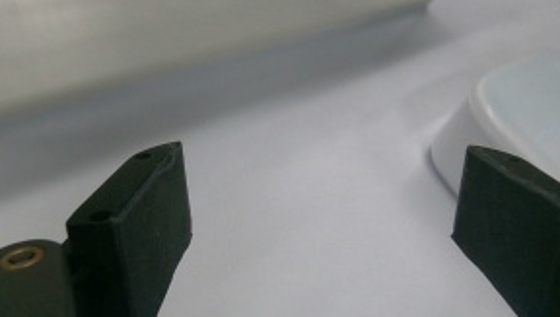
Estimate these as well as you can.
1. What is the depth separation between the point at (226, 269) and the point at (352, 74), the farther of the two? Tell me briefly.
Just about 11.3 cm.
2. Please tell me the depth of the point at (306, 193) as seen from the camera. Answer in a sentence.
The depth is 25.0 cm.
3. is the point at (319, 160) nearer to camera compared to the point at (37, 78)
No.
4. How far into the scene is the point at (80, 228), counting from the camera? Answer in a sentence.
That's 7.2 cm.
